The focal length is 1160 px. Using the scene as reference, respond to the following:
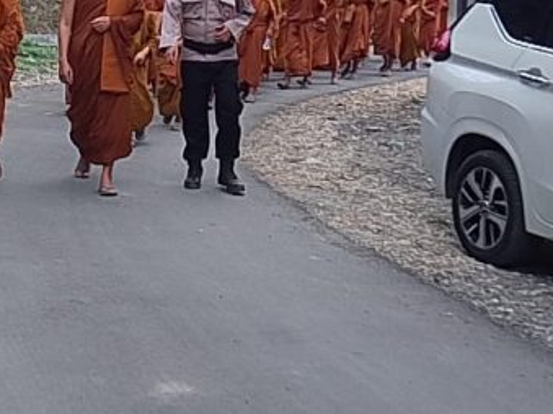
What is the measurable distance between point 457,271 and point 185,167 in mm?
3157

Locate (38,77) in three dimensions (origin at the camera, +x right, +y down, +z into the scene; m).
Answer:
(-3.20, -1.75, 15.44)

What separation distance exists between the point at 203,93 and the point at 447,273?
237cm

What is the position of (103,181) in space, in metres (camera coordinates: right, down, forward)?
(-1.18, -0.17, 7.95)

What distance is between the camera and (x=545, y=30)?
21.4 feet

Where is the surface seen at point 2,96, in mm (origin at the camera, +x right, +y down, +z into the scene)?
(-1836, -734, 7657)

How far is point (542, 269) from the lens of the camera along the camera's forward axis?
6819 millimetres

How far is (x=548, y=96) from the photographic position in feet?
20.6

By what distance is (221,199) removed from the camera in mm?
8107

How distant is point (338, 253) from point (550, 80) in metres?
1.52

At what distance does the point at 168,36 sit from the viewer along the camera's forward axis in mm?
8008

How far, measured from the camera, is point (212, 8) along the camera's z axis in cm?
800

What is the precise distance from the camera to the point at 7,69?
7.65m

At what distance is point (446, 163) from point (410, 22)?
1272cm

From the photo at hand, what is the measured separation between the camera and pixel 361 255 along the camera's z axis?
22.7ft

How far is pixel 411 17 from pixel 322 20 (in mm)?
3016

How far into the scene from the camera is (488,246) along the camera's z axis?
6.83 metres
